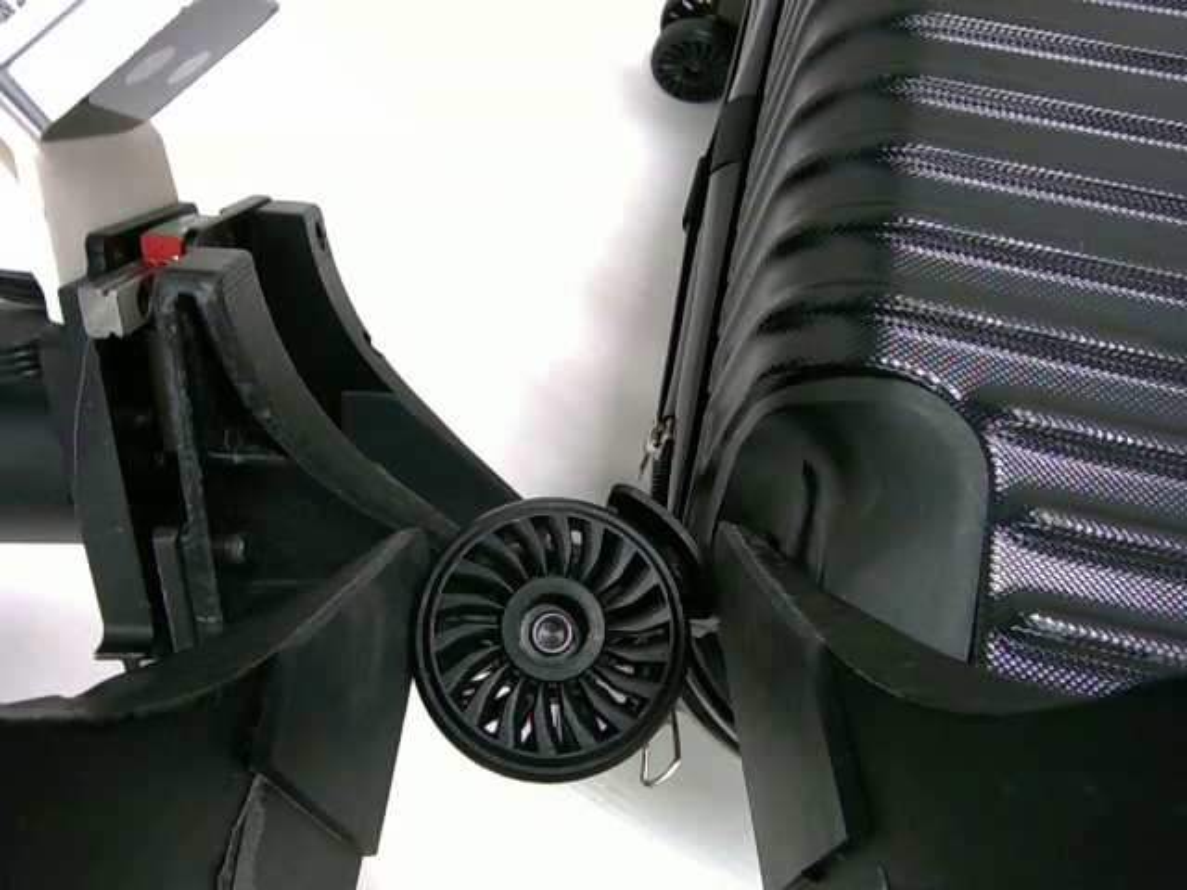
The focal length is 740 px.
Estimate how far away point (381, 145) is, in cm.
43.2
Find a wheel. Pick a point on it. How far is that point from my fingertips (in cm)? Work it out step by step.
Where the fingertips would meet: at (571, 545), depth ≈ 14.9 cm
Wheel: at (549, 644), depth ≈ 13.4 cm
Ahead = object depth − fingertip depth = 13.4 − 14.9 = -1.5 cm
Right of the fingertips ≈ -0.3 cm
Down from the fingertips ≈ 1.6 cm
Total distance = √(ahead² + right² + down²) = √((-1.5)² + (-0.3)² + 1.6²) = 2.2 cm
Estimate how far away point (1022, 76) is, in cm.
19.7
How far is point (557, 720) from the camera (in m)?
0.14
